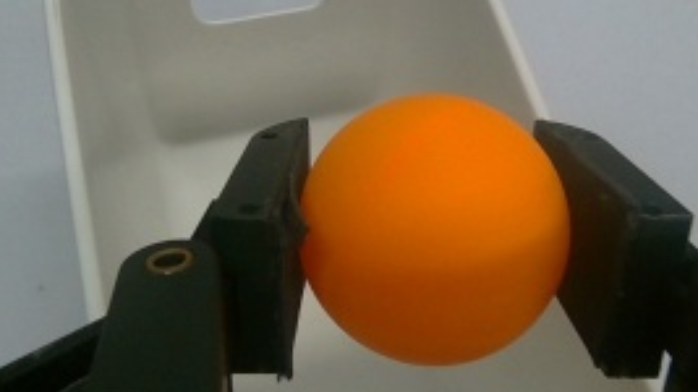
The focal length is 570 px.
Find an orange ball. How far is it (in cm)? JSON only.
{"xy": [435, 205], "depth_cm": 8.1}
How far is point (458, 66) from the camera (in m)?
0.16
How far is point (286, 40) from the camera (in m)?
0.18
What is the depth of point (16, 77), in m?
0.23
